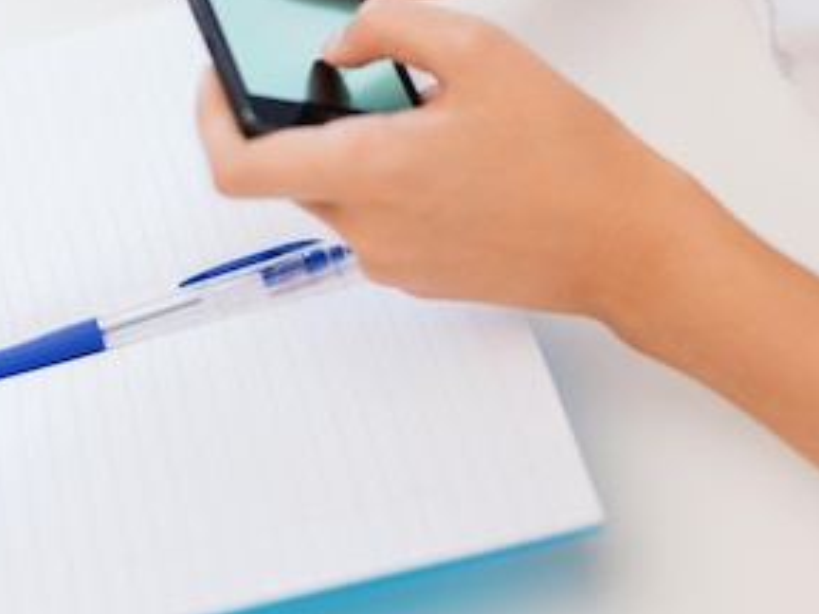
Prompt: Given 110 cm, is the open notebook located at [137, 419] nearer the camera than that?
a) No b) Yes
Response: b)

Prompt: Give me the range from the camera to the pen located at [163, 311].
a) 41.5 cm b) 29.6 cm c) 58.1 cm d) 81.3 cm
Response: d)

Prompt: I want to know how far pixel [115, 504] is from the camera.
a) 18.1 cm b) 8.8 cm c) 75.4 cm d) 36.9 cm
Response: c)

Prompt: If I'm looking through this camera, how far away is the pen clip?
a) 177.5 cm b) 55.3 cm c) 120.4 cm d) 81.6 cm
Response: d)

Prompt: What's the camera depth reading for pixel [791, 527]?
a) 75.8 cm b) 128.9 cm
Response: a)

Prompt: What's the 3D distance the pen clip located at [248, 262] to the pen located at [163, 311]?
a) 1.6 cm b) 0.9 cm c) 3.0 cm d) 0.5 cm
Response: c)

